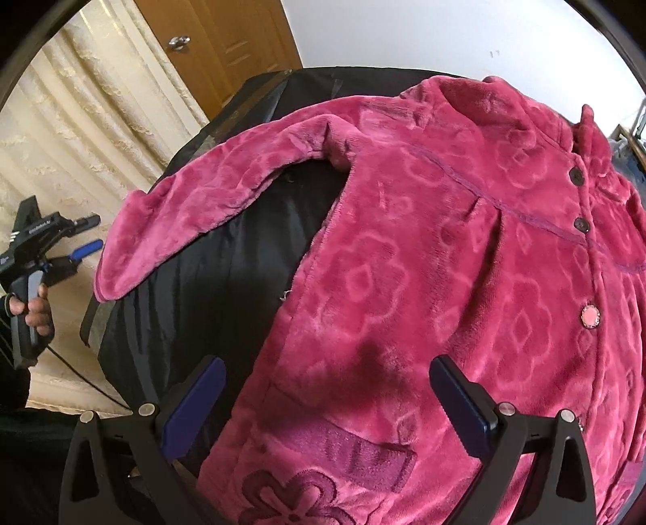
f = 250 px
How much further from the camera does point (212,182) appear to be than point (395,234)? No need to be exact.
The gap is 5 cm.
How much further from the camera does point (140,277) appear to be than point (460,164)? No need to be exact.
The gap is 4 cm.
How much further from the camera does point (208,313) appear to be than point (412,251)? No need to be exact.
The gap is 3 cm.
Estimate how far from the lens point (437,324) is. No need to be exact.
16 cm or so.
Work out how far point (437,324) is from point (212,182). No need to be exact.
My estimate is 25 cm.
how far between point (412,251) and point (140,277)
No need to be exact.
Around 29 cm.
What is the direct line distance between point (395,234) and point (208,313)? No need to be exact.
That's roughly 17 cm.
